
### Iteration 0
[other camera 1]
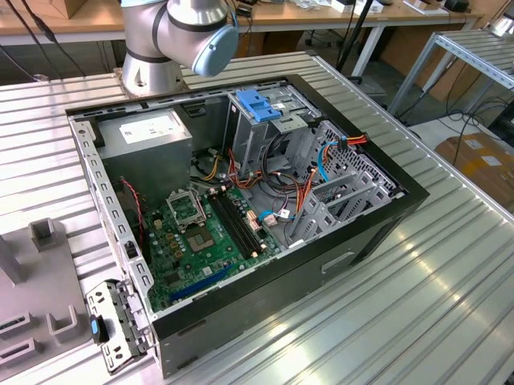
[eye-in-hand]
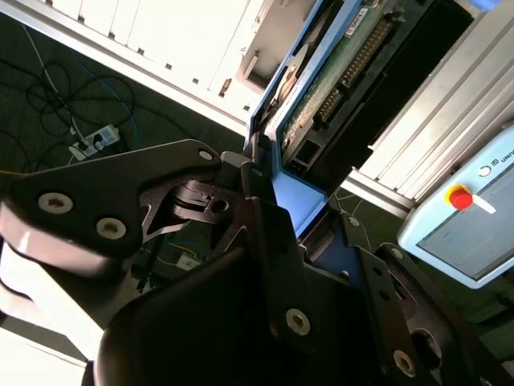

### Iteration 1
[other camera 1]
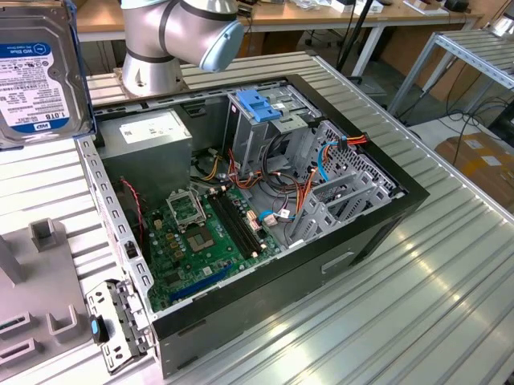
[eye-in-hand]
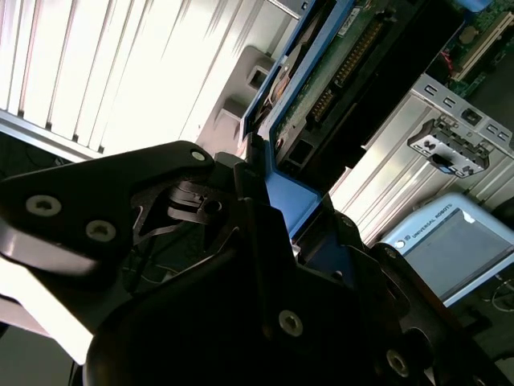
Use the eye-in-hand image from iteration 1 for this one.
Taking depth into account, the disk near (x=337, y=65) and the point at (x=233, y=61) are 32.3 cm apart.
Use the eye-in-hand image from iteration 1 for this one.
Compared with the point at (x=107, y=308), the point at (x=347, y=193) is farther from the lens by 46.0 cm.
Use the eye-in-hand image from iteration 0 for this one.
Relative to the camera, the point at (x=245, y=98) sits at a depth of 44.8 cm.
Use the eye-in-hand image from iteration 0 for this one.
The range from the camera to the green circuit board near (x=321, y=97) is 12.8 cm.
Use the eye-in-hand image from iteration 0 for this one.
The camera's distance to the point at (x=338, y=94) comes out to 12.0 cm.
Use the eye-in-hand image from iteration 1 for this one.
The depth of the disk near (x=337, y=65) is 12.5 cm.
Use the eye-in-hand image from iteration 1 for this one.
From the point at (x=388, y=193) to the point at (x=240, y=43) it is 33.1 cm.
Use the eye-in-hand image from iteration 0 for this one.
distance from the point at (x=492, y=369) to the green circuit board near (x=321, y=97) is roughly 10.4 cm
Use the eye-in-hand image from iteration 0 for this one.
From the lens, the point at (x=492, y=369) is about 8.7 cm away.
